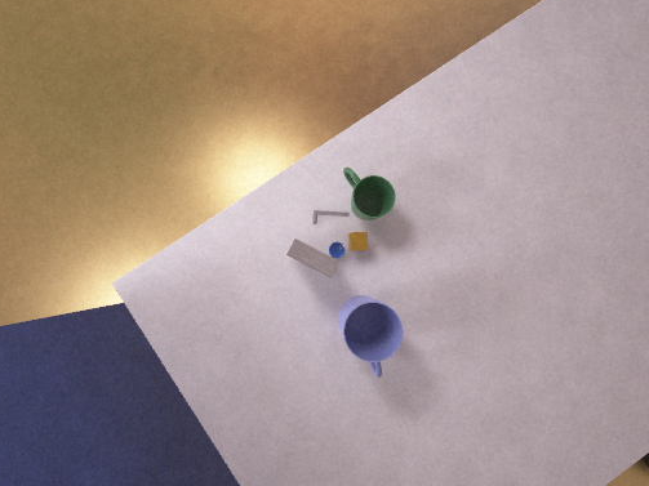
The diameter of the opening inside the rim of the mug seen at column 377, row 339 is 0.089 m.
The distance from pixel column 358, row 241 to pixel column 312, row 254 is 0.123 m.
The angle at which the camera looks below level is 86 degrees.
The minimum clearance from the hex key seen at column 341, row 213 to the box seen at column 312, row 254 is 0.045 m.
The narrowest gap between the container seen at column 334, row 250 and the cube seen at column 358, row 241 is 0.008 m.
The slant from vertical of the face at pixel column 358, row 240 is 90 degrees.
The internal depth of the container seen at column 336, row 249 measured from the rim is 0.012 m.
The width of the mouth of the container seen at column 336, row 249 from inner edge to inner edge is 0.026 m.
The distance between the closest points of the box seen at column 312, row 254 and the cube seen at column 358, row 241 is 0.033 m.
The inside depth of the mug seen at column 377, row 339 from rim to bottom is 0.115 m.
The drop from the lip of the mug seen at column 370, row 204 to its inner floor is 0.074 m.
